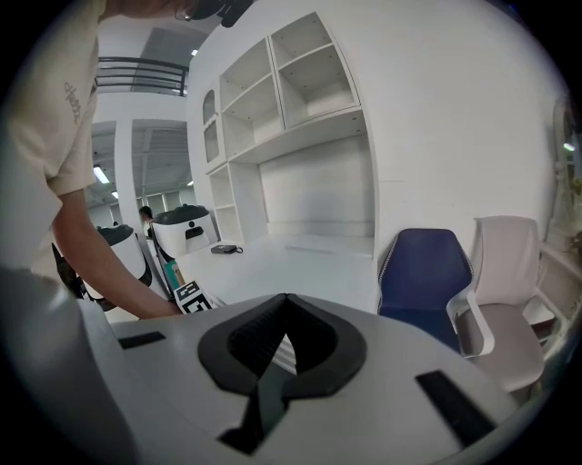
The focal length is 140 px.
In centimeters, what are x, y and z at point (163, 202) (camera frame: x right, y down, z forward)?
(-523.3, -109.9, 448.6)

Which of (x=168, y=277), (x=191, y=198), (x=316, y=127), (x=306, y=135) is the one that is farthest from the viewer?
(x=191, y=198)

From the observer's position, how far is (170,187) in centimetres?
450.0

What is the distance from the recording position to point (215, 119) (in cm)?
65.6

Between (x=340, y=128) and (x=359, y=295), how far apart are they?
0.593m

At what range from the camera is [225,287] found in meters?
0.415

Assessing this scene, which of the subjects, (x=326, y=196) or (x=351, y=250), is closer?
(x=351, y=250)

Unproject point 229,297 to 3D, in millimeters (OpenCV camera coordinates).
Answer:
(-177, 206, 366)

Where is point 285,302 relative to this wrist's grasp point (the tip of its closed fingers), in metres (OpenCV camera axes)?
(0.005, 0.005, -0.008)

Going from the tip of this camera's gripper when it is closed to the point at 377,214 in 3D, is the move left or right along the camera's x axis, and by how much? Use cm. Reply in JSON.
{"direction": "right", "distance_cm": 28.6}

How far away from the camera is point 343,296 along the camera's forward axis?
1.041 feet

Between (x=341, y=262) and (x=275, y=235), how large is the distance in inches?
20.76

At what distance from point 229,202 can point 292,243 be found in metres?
0.625

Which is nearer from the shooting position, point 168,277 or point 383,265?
point 383,265

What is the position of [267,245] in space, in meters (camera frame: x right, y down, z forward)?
(-0.118, 0.097, 0.757)

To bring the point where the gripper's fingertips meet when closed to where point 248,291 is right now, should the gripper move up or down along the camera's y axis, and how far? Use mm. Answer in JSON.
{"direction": "down", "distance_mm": 140}

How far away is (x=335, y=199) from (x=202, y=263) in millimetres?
755

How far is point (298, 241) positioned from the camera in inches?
29.43

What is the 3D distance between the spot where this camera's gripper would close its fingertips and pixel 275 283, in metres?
0.332

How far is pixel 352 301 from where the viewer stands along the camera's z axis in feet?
0.963

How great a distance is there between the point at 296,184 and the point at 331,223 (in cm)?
29.9

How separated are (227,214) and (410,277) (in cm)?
118.2

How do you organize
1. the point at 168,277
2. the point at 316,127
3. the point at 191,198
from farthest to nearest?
the point at 191,198 > the point at 168,277 > the point at 316,127

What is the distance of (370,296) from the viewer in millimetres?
295

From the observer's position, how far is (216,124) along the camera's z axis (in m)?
0.655

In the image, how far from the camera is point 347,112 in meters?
0.335

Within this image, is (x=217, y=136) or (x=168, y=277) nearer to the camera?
(x=217, y=136)
